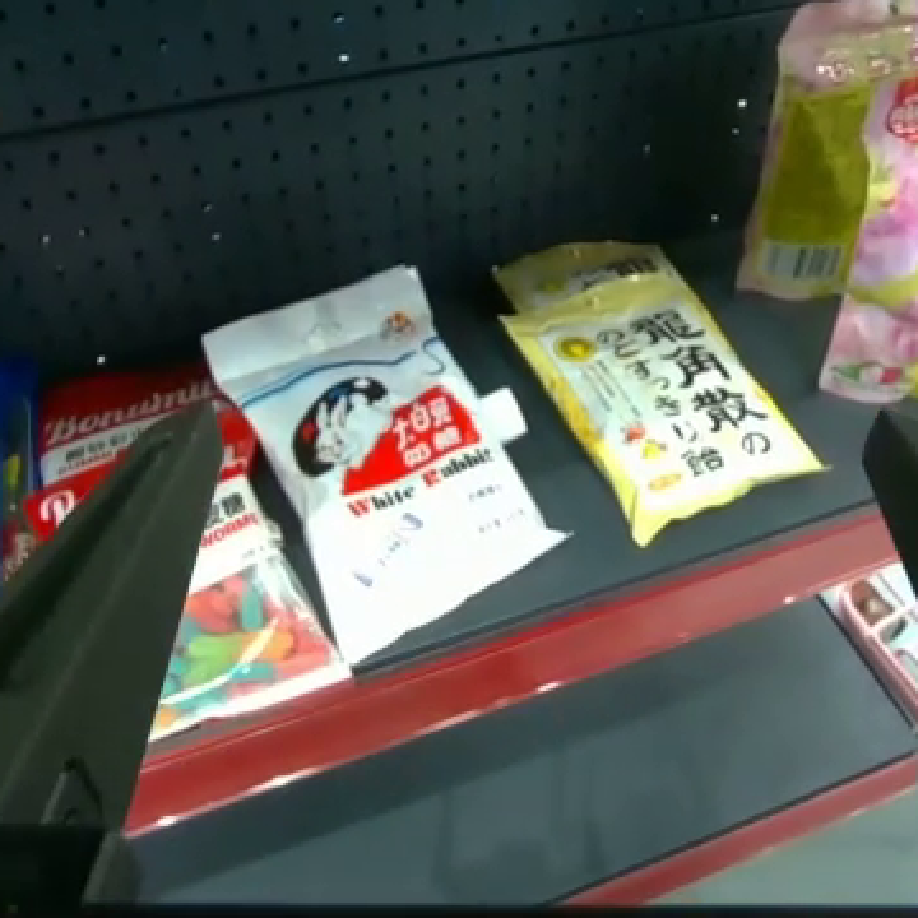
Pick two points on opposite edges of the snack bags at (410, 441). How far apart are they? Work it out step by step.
Real size: about 14.5 cm
Opposite edges: (285, 499), (508, 397)
Size in the image = sqrt((508 - 285)^2 + (499 - 397)^2) = 245 px
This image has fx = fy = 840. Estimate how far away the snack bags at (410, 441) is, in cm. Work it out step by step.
Depth = focal length * real size / size in the image = 840 * 14.5 / 245 = 49.7 cm
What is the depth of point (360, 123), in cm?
51.7
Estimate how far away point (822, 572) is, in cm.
49.5
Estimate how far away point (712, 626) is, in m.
0.487
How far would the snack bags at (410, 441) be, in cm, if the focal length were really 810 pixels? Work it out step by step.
Depth = focal length * real size / size in the image = 810 * 14.5 / 245 = 47.9 cm
